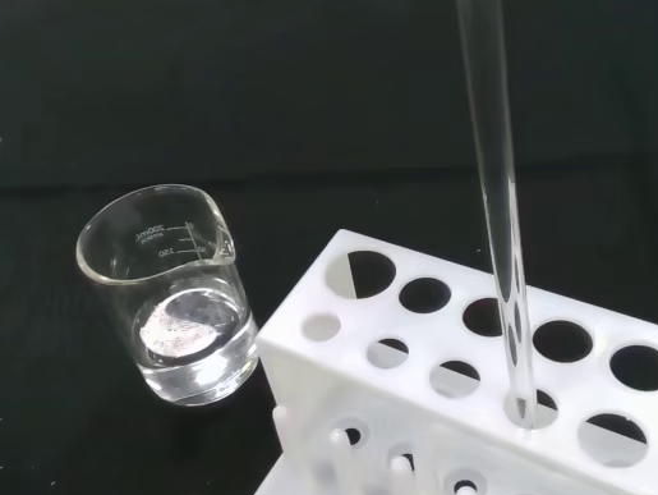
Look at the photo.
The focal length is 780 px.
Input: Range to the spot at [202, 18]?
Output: About 71.7 cm.
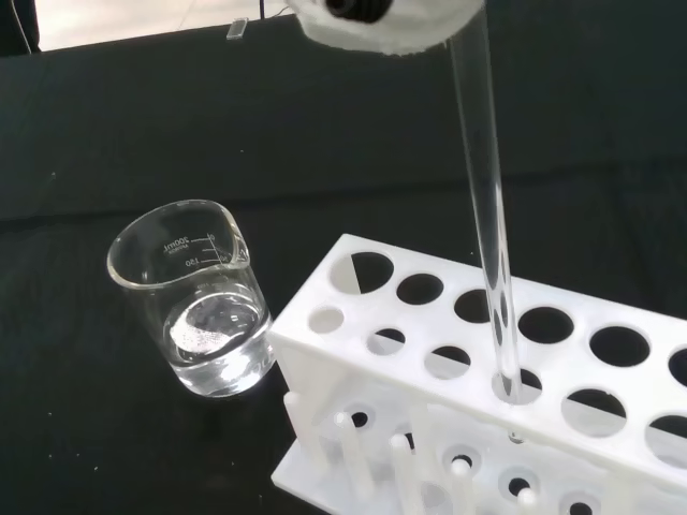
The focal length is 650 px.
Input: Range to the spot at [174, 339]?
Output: About 35.4 cm.
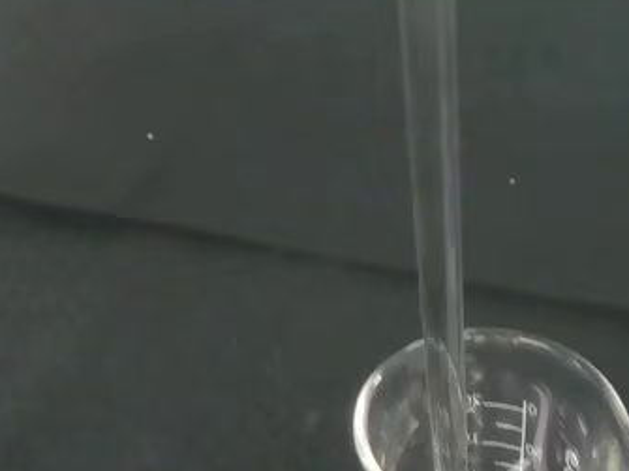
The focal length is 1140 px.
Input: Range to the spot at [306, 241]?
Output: About 49.9 cm.
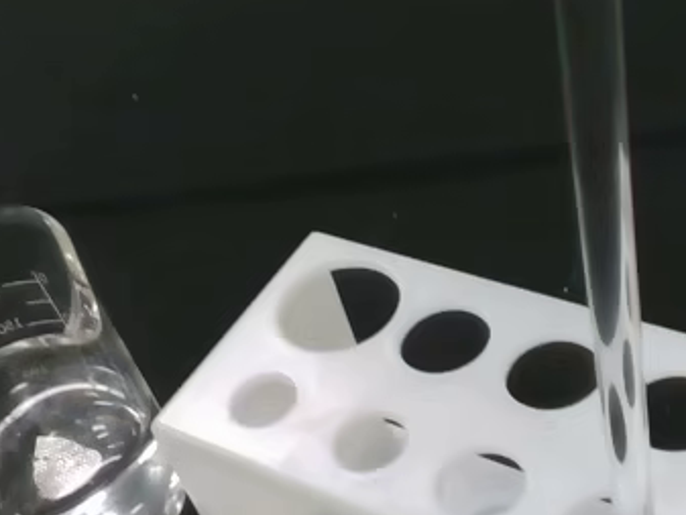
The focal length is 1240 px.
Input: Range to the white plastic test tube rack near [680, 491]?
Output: About 24.2 cm.
